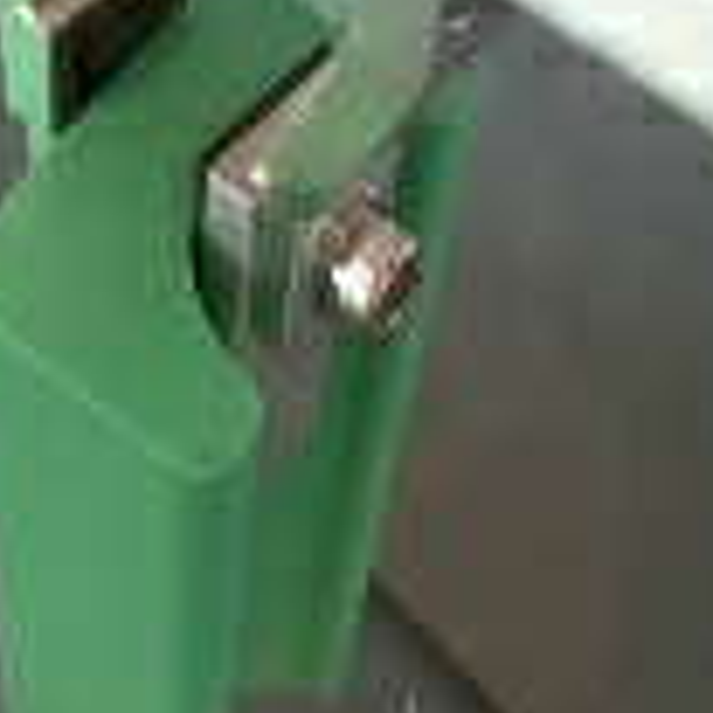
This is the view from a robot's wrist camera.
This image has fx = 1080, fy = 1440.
Question: The spot at pixel (363, 224) and the spot at pixel (619, 612): which is further from the camera? Tell me briefly.
Answer: The spot at pixel (619, 612) is more distant.

Question: What's the camera's distance to the spot at pixel (460, 633)? Tell me briefly.
Answer: About 31.9 cm from the camera.

Question: depth from camera for the spot at pixel (349, 280)
Tell me briefly.
Answer: Maybe 11.2 cm.

Question: What's the camera-distance offset of the spot at pixel (128, 44) beyond the spot at pixel (218, 411)? Tell me briefly.
Answer: 2.2 cm farther.

Question: Give an estimate of the distance between the spot at pixel (349, 280) and the spot at pixel (363, 224). Tell me briefly.
Answer: roughly 0.5 cm

Question: Can you measure the spot at pixel (619, 612) to the spot at pixel (218, 411)? Tell me briefly.
Answer: About 22.3 cm apart.

Question: Judging from the image, how far is the spot at pixel (460, 633) from the spot at pixel (342, 377)? Tell me briefly.
Answer: Around 17.7 cm, point to point.

